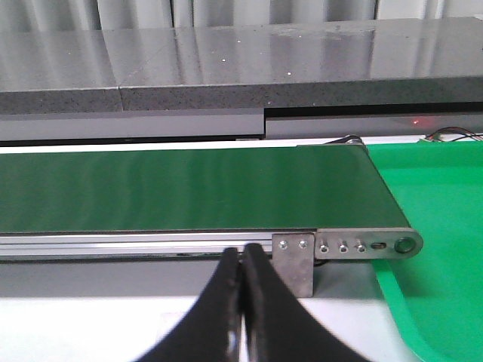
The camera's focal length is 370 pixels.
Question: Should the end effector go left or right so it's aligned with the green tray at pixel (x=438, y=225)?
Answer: right

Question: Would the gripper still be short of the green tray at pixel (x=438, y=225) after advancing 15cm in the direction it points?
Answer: yes

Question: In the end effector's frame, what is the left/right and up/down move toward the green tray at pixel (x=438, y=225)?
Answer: right: 20.3cm, down: 11.9cm

